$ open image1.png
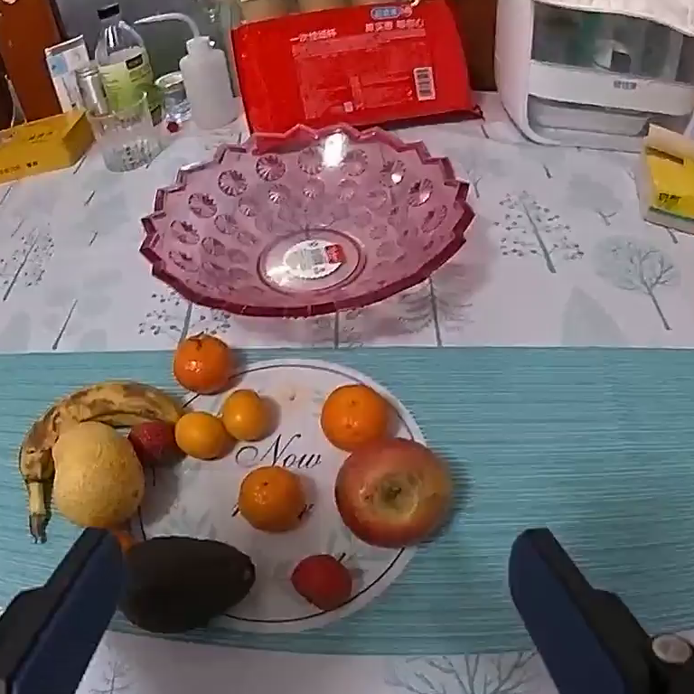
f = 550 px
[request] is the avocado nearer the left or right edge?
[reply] left
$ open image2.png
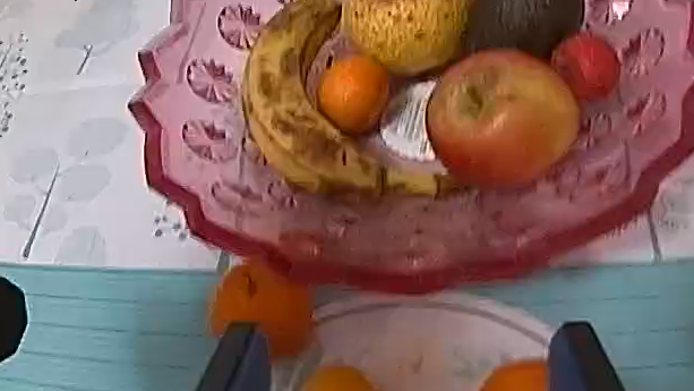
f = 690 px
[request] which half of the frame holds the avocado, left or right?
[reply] right
